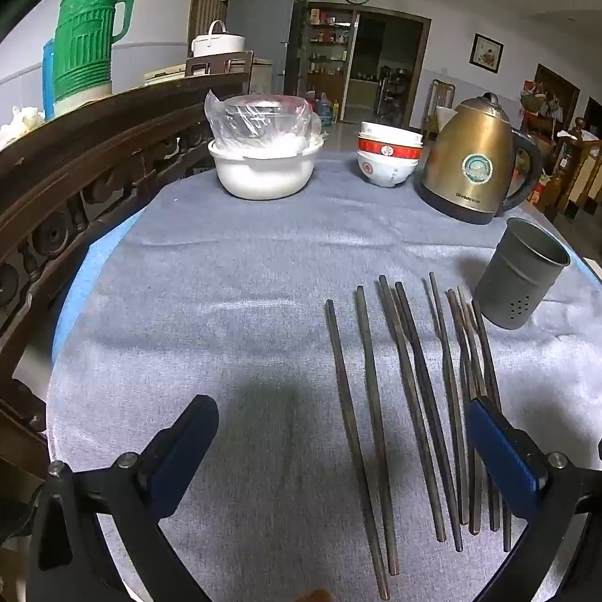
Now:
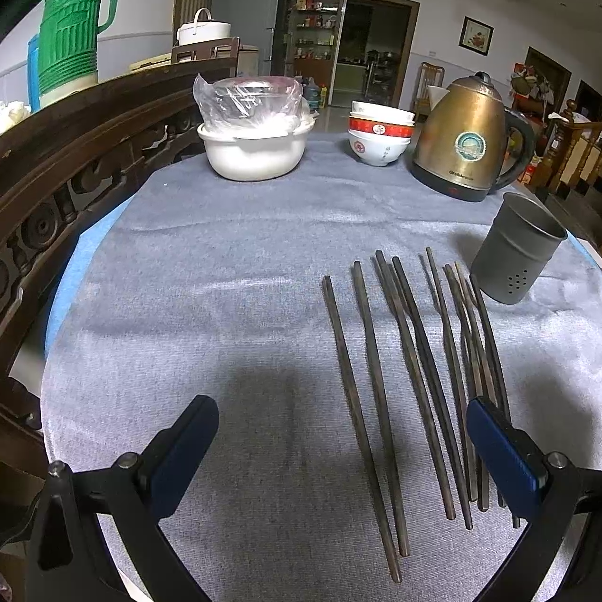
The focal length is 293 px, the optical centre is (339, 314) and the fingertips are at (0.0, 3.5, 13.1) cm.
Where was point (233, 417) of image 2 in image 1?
[234, 433]
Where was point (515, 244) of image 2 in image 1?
[518, 270]
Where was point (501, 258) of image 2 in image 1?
[503, 283]
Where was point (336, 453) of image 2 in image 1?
[332, 473]
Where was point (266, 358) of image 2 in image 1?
[267, 379]
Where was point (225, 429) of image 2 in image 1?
[227, 443]
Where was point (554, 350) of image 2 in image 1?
[555, 375]
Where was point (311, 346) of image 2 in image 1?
[312, 368]
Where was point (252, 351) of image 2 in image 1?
[254, 371]
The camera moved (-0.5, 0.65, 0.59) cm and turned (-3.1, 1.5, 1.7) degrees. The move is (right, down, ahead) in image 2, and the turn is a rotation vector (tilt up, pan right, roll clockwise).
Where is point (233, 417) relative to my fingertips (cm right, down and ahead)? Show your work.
Same point in image 1: (234, 433)
Lens distortion: too large to triangulate
Depth by eye ~ 17.8 cm
Right of the camera ~ -7.1 cm
Down from the camera ~ 6.9 cm
From the fingertips = (right, down, depth) - fingertips = (-7.1, 6.9, 17.8) - (0.0, 3.5, 13.1) = (-7.1, 3.4, 4.7) cm
Between the fingers? no
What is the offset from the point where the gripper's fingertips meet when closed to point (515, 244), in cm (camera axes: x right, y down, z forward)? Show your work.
Same point in image 1: (518, 270)
Lens distortion: too large to triangulate
Depth by eye ~ 24.3 cm
Right of the camera ~ 17.3 cm
Down from the camera ~ -6.8 cm
From the fingertips = (right, down, depth) - fingertips = (17.3, -6.8, 24.3) - (0.0, 3.5, 13.1) = (17.3, -10.3, 11.2) cm
Between the fingers? no
